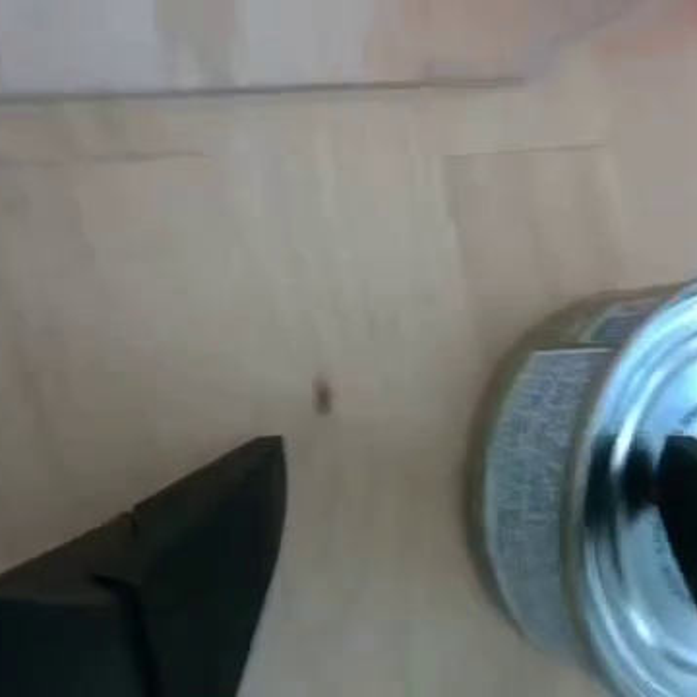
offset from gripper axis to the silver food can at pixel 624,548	24 mm right / 8 mm down
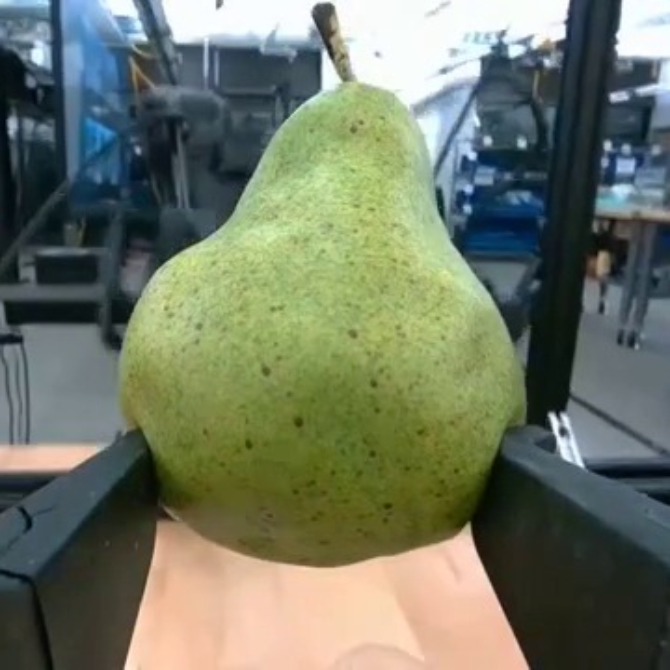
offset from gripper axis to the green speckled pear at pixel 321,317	0 mm right / 28 mm up
